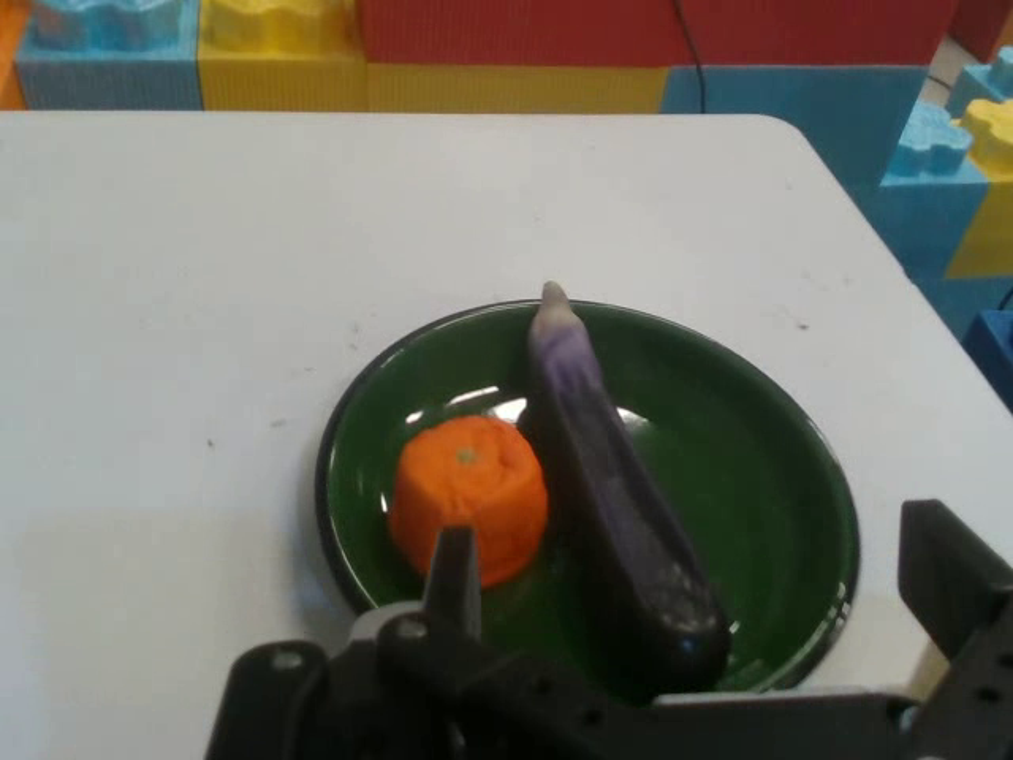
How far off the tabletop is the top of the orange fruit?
51 mm
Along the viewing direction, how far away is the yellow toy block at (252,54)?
886 mm
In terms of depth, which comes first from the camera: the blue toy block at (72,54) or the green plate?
The green plate
